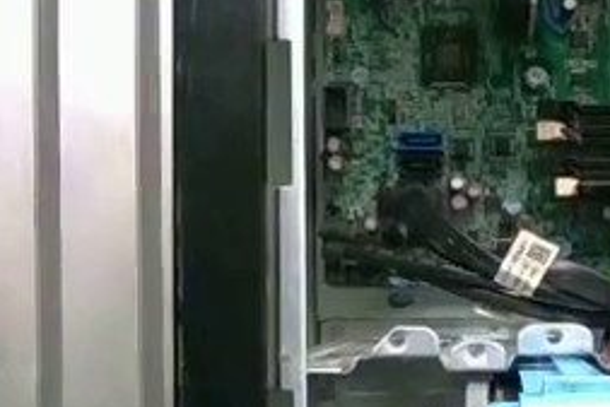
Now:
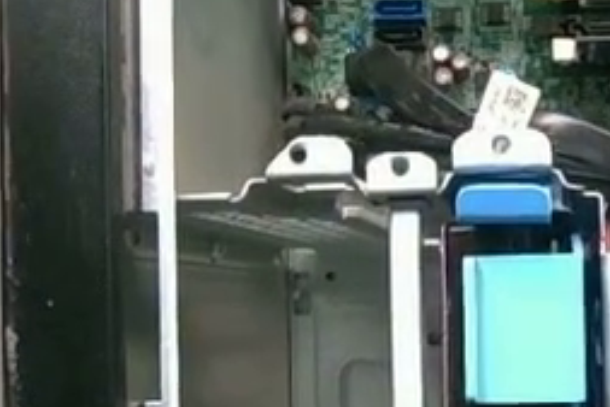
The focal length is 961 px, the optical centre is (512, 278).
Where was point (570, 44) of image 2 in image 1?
[571, 183]
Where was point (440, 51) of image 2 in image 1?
[456, 180]
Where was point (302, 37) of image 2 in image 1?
[336, 164]
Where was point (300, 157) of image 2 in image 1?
[398, 343]
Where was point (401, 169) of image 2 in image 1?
[476, 353]
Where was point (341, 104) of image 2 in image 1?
[370, 225]
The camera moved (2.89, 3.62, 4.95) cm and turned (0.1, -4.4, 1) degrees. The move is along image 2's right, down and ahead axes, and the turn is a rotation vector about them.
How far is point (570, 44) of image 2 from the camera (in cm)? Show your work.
Same point in image 1: (571, 183)
Lens distortion: small
Without the rotation = (571, 183) rotated by (-0.1, 4.4, -1) degrees = (644, 182)
Parallax in y = 182 - 44 = 138 px
Pixels from centre = 182 - 278 = -96 px
Depth = (focal length * move down - pixels from centre * move ahead) / parallax = (961 * 3.62 - (-96) * 4.95) / 138 = (3478.82 - (-475.2)) / 138 = 3954.02 / 138 = 28.7 cm
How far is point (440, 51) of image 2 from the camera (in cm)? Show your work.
Same point in image 1: (456, 180)
Lens distortion: small
Without the rotation = (456, 180) rotated by (-0.1, 4.4, -1) degrees = (528, 182)
Parallax in y = 182 - 51 = 131 px
Pixels from centre = 182 - 278 = -96 px
Depth = (focal length * move down - pixels from centre * move ahead) / parallax = (961 * 3.62 - (-96) * 4.95) / 131 = (3478.82 - (-475.2)) / 131 = 3954.02 / 131 = 30.2 cm
